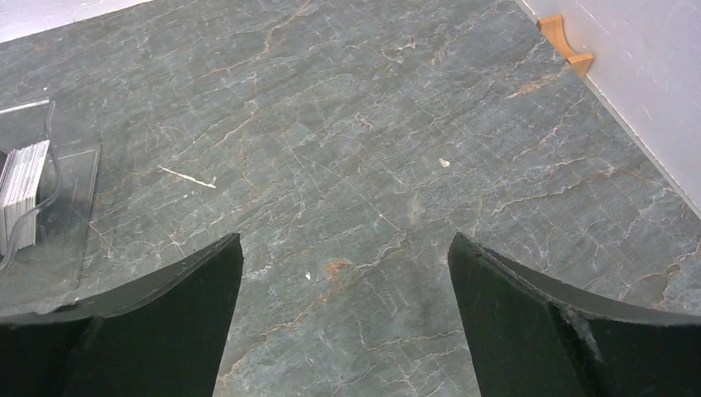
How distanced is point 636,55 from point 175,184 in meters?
0.425

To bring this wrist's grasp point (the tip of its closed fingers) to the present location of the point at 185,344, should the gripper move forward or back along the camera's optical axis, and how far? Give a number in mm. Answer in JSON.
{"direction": "back", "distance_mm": 52}

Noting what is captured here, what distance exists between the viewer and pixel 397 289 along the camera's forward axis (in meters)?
0.255

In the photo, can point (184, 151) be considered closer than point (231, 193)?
No

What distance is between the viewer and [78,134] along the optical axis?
14.74 inches

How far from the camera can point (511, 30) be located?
36.4 centimetres

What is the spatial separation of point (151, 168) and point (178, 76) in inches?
4.85

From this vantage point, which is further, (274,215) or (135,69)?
(135,69)

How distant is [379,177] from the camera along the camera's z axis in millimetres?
301

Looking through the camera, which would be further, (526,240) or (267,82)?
(267,82)

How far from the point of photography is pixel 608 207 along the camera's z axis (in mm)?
263

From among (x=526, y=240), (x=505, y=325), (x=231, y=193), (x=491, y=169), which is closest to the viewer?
(x=505, y=325)

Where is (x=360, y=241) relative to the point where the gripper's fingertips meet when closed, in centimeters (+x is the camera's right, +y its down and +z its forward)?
(1.1, 1.6, 12.6)

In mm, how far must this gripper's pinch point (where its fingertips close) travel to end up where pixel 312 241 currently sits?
135

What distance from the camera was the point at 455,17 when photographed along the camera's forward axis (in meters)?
0.384

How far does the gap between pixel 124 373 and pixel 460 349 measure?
0.682 ft

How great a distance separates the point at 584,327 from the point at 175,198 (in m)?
0.323

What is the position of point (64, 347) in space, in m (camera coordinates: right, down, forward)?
(-0.045, 0.024, 0.056)

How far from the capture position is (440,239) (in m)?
0.268

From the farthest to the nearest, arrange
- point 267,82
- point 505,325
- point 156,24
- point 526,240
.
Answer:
1. point 156,24
2. point 267,82
3. point 526,240
4. point 505,325

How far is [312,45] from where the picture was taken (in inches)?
15.44

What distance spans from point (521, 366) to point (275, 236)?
224 mm

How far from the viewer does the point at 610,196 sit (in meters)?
0.266

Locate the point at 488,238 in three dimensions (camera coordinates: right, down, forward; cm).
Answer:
(10.3, 2.9, 26.4)

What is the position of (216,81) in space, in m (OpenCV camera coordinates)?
(-0.142, -0.128, 0.385)

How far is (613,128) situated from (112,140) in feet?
1.533

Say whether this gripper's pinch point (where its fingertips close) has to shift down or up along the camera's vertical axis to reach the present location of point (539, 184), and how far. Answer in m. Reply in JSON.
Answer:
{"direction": "up", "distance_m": 0.029}
